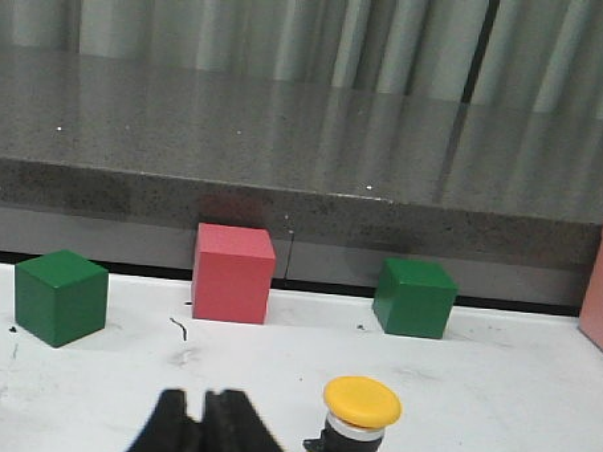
[request] Give your best guess for how wide the green cube at (x=60, y=288) is.
[reply] 6.6 centimeters.
[request] From the camera, how far is the green cube at (x=60, y=288)?
[reply] 44.7 centimeters.
